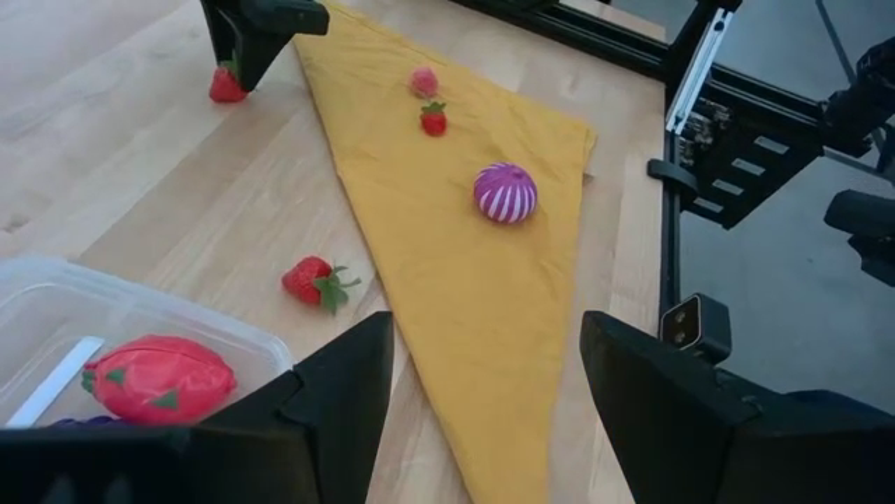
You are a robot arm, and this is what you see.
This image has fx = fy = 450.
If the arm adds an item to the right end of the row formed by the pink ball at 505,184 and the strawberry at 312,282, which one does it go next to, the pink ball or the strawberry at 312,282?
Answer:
The pink ball
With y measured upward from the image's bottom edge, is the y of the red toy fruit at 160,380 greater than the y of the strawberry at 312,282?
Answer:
No
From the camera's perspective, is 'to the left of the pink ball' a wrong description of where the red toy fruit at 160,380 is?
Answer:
No
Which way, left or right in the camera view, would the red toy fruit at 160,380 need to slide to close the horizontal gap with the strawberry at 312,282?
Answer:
Right
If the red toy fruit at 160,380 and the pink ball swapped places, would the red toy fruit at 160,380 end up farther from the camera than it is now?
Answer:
Yes
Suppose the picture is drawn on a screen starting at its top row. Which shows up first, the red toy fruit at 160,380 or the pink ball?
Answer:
The pink ball
